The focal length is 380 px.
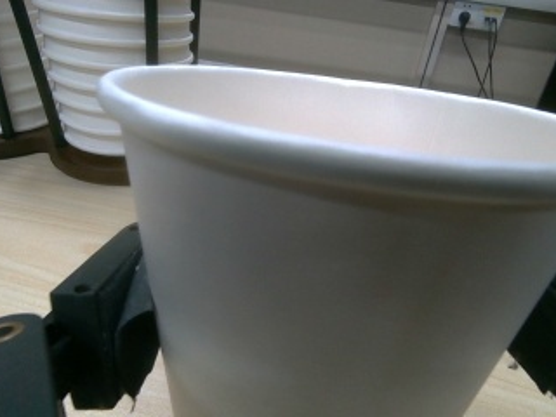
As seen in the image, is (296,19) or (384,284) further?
(296,19)

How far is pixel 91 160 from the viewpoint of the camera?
23.4 centimetres

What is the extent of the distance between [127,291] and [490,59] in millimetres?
1671

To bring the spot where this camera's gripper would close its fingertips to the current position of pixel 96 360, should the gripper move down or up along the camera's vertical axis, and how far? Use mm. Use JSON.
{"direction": "down", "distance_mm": 19}

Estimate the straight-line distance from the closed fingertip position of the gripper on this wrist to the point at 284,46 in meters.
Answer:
1.530

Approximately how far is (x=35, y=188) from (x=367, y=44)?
1.453 metres

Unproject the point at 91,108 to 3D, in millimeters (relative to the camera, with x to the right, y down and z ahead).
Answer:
(-106, -57, 217)

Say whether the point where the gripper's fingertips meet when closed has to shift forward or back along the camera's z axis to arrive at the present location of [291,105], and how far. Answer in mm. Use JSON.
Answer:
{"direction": "back", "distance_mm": 25}

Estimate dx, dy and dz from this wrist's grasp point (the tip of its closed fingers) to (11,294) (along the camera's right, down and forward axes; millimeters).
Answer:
(-125, 30, 51)

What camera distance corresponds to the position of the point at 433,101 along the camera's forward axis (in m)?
0.088

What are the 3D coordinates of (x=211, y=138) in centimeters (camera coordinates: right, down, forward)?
(-0.7, -0.7, 3.9)

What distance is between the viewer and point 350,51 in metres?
1.467

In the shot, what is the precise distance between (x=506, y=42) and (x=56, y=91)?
5.222 ft

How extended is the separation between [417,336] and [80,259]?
174mm

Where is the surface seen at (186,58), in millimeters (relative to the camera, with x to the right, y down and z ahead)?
(-57, -94, 236)

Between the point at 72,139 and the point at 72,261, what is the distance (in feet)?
0.302

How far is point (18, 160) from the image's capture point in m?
0.251

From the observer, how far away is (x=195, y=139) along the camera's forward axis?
40 mm

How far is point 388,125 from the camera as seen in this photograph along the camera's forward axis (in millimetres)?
92

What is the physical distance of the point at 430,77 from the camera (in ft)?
4.825

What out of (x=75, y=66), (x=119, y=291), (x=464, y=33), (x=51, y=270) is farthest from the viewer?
(x=464, y=33)

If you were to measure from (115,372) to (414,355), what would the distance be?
4.9 centimetres

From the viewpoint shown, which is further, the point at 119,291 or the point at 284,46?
the point at 284,46

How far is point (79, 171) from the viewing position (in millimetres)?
234

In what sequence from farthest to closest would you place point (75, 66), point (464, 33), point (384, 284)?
point (464, 33)
point (75, 66)
point (384, 284)

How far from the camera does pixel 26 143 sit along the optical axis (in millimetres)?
255

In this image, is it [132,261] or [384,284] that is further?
[132,261]
